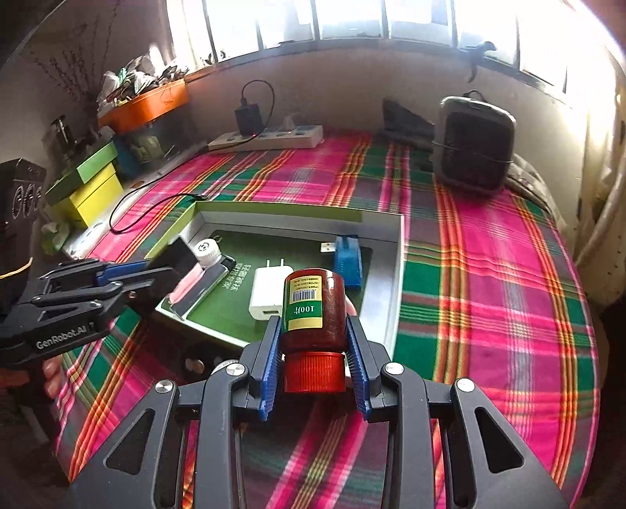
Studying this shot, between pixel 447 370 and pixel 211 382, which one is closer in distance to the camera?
pixel 211 382

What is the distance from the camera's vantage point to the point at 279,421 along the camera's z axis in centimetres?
13.7

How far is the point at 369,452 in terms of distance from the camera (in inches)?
4.55

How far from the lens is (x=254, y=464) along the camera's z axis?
0.116 m

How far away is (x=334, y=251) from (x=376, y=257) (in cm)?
4.0

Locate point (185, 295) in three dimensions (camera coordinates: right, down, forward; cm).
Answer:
(-11.9, 3.0, 20.4)

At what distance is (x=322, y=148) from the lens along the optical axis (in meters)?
0.412

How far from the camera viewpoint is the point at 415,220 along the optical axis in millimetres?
253

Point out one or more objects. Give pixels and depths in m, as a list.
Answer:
- red-capped bottle [314, 313]: 0.100 m

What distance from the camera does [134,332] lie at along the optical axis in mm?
193

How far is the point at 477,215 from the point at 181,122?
2.373 feet

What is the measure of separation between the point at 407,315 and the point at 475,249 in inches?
4.70

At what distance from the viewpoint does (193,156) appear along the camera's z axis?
0.510 metres

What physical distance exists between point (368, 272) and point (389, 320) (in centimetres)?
5.2

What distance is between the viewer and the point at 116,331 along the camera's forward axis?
0.195m

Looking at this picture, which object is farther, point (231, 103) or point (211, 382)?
point (231, 103)

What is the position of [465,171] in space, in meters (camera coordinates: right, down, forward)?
(0.210, -0.125, 0.262)

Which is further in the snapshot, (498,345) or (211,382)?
(498,345)
